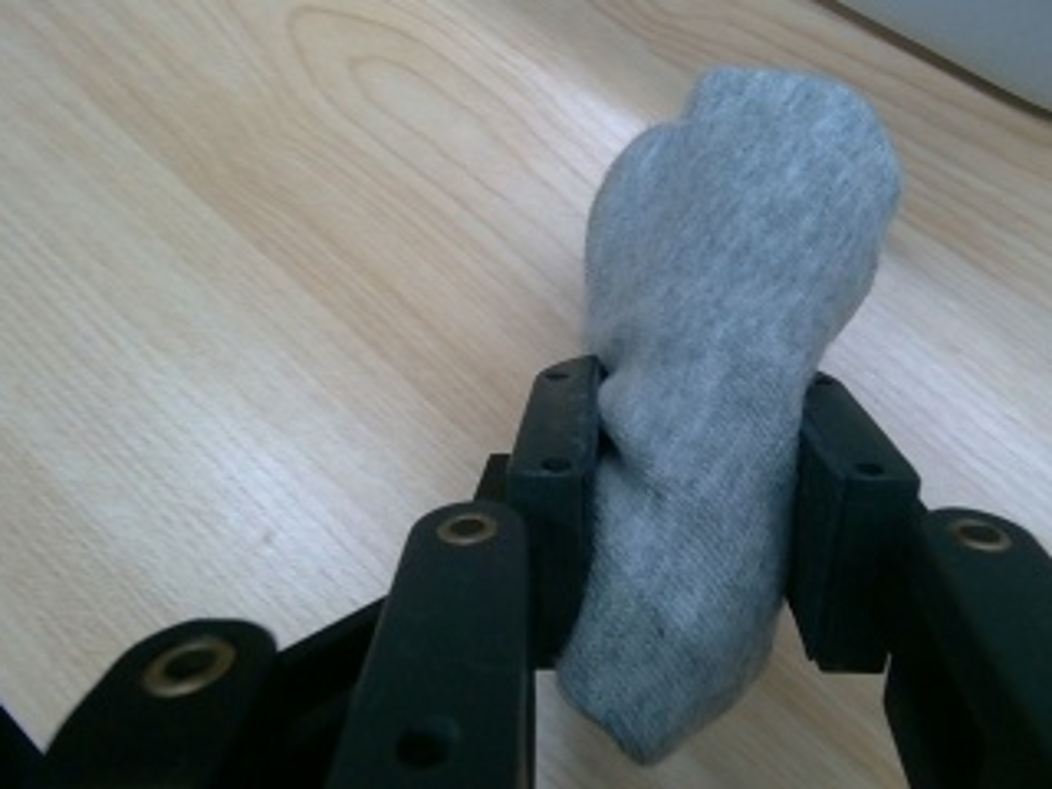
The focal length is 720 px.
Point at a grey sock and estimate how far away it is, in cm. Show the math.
Position in the image: (744, 208)
Edges: (599, 717), (782, 72)
Apparent span = sqrt((782 - 599)^2 + (717 - 72)^2) = 670 px
True span: about 7.9 cm
Distance from the camera = focal length * true span / apparent span = 720 * 7.9 / 670 = 8.5 cm
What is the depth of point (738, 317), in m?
0.082
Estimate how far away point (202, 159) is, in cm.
15.8
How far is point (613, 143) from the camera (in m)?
0.155
